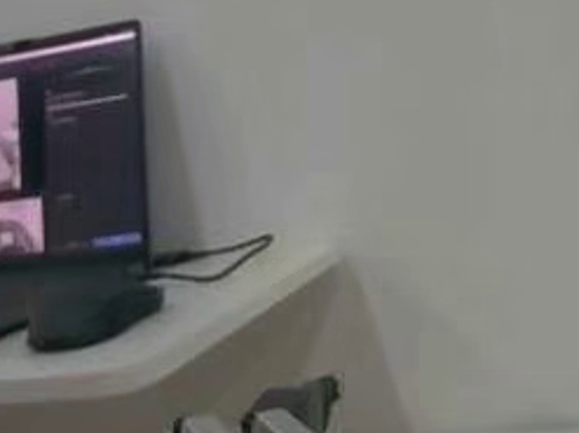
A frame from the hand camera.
the laptop at (8, 146) depth (from camera) (cm): 89.6
the mouse at (94, 314) z distance from camera (cm): 57.1
point (523, 115) vs point (130, 251) nearer: point (523, 115)
point (29, 202) behind point (484, 85) (depth) (cm): 16.5
estimated depth of point (327, 99) (cm): 78.9
